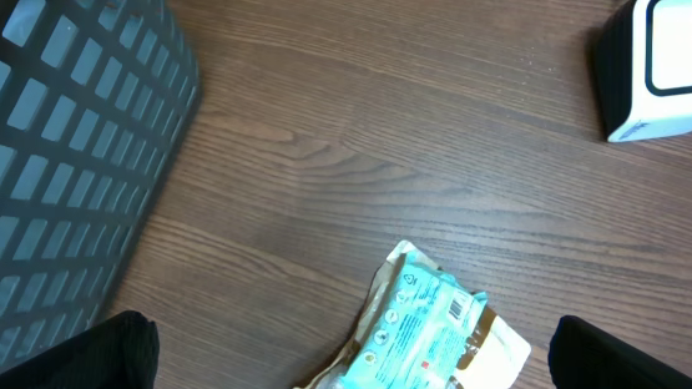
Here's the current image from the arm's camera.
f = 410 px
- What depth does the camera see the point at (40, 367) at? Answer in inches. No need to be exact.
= 3
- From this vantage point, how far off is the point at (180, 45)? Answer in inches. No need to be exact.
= 13
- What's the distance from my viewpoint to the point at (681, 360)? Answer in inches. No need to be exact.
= 14
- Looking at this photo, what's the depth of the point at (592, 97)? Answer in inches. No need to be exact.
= 16
